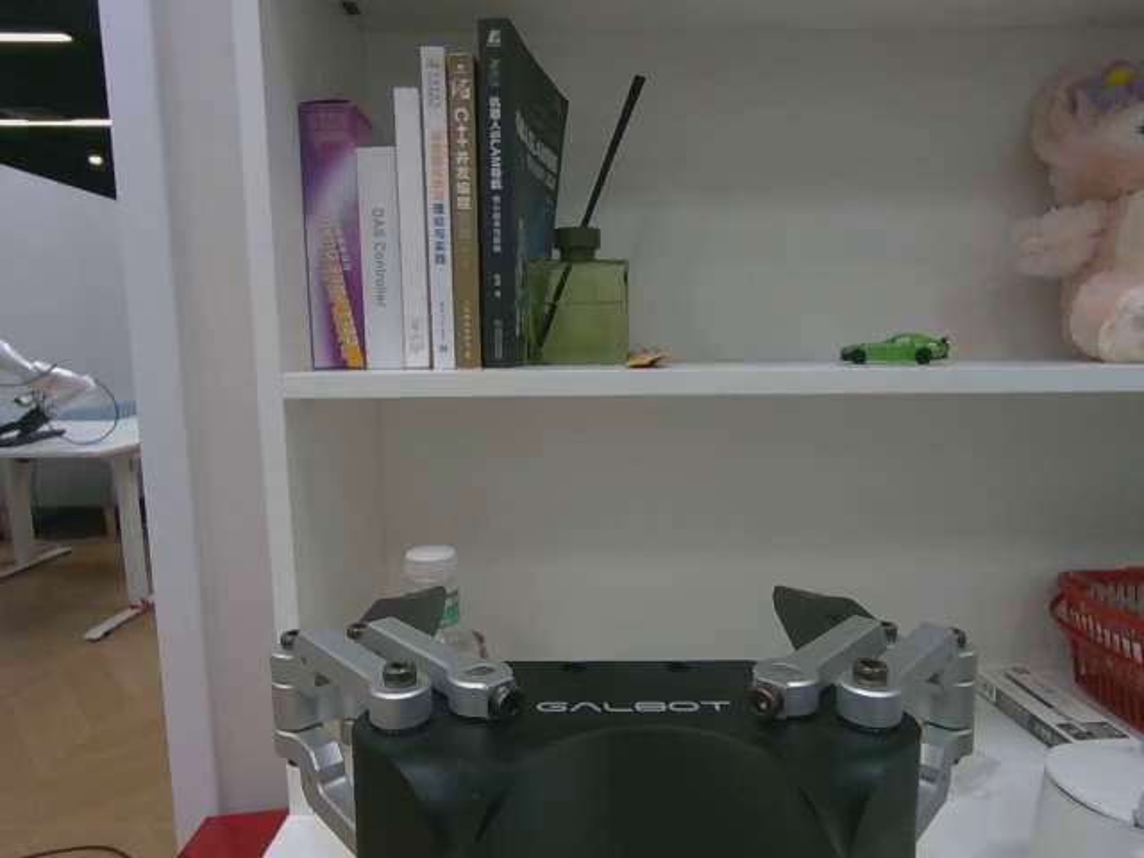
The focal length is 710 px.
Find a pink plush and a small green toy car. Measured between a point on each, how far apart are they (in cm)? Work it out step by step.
Pink plush: at (1085, 129), depth ≈ 63.6 cm
Small green toy car: at (903, 347), depth ≈ 54.9 cm
Offset in the image plane ≈ 29.6 cm
Depth offset = 63.6 − 54.9 = 8.7 cm
Straight-line distance = √(offset in the image plane² + depth offset²) = √(29.6² + 8.7²) = 30.9 cm
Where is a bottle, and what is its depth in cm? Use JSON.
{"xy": [585, 313], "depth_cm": 60.1}
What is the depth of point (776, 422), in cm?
74.0
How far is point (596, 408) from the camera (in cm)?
73.8
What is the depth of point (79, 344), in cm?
430.8
